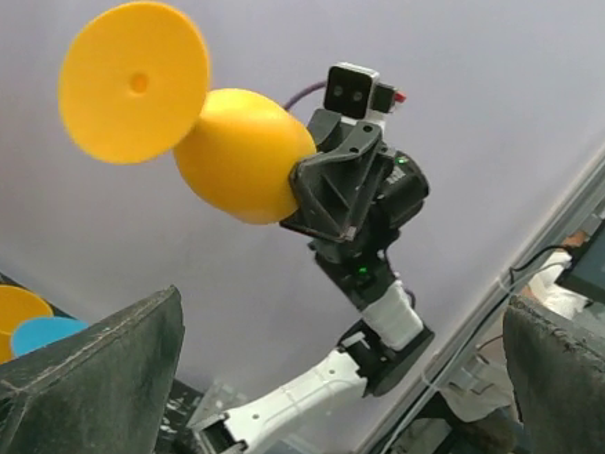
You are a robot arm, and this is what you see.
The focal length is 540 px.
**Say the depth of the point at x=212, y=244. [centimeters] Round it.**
It's roughly 90 cm from the lens.

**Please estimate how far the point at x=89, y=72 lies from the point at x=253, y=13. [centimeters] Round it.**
Around 59 cm, point to point.

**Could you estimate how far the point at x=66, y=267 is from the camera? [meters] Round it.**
The point at x=66, y=267 sits about 0.95 m away.

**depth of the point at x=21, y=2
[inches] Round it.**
That's 34 in.

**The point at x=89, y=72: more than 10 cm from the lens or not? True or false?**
true

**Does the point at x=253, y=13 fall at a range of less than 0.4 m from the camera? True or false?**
false

